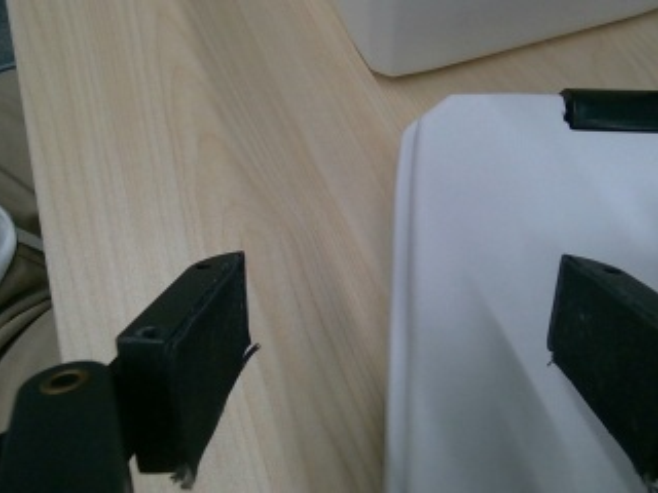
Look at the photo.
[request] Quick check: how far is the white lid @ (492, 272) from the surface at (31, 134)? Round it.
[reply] 20cm
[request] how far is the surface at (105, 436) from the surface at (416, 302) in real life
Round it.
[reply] 9cm
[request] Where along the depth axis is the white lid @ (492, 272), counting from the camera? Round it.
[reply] 13cm
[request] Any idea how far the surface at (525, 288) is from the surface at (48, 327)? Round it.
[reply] 25cm
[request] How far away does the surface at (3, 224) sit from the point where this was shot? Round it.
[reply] 27cm
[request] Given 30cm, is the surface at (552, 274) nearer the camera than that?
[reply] yes
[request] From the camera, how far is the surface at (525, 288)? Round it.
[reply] 12cm
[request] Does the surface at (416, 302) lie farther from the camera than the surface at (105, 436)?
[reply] yes
